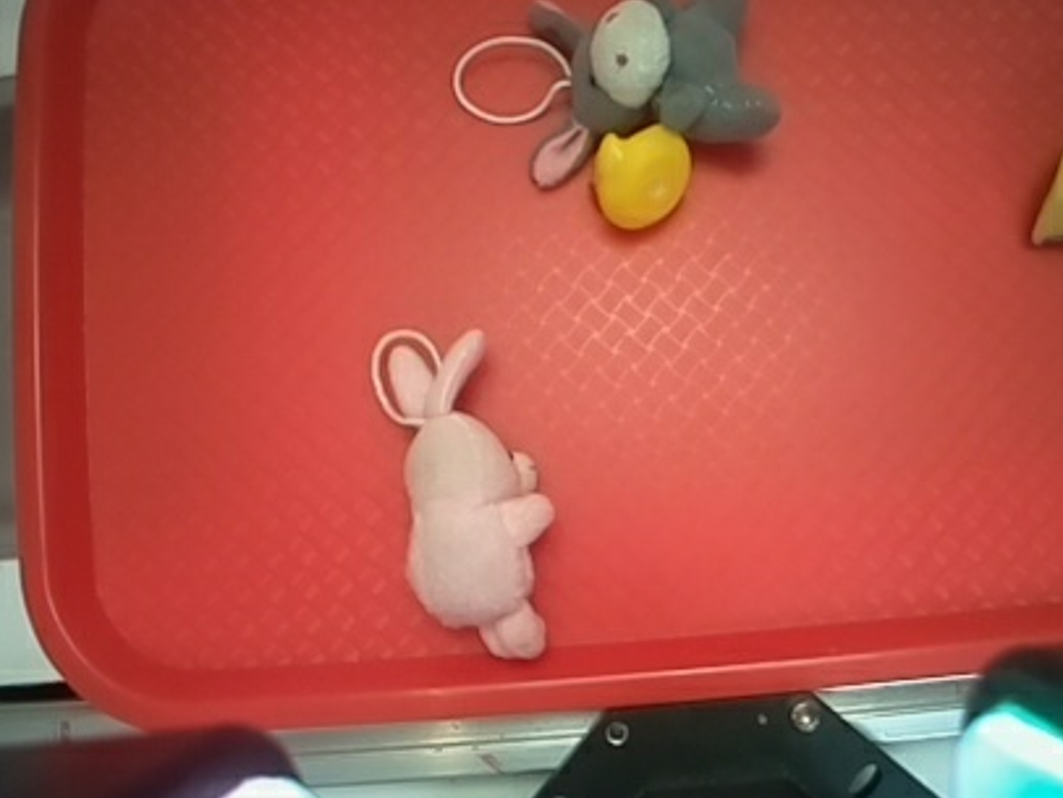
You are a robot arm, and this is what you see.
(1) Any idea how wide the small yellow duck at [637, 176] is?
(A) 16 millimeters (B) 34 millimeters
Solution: B
